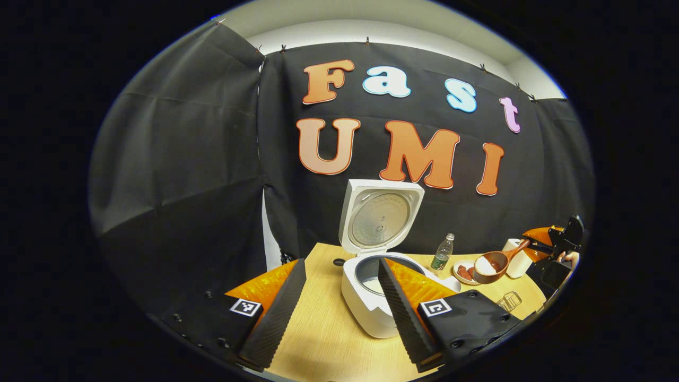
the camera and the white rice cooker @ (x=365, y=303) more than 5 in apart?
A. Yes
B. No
A
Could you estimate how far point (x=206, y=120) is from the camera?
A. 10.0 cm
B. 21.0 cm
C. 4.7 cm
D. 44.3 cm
D
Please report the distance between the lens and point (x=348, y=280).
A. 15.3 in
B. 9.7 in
A
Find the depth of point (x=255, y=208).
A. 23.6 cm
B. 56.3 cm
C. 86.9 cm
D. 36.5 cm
C
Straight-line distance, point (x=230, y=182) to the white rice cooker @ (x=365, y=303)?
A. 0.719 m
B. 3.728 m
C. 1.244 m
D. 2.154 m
A
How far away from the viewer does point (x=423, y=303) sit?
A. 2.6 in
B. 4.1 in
A
